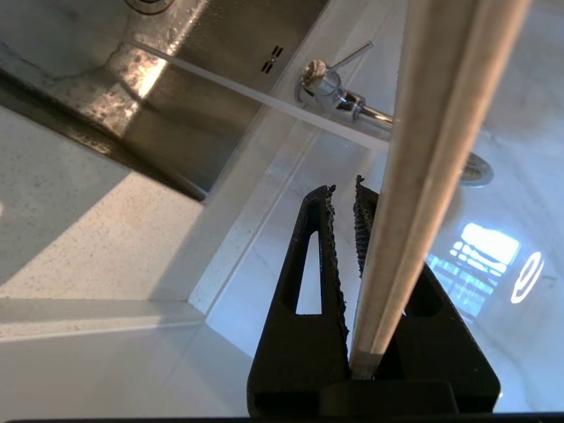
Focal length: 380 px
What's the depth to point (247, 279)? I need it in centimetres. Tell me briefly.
I'd estimate 62.5 cm.
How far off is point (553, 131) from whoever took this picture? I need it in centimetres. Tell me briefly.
About 53.3 cm from the camera.
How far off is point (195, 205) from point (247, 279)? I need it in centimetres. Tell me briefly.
15.9 cm or so.
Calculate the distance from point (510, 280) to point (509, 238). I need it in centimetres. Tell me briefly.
That's roughly 6.0 cm.
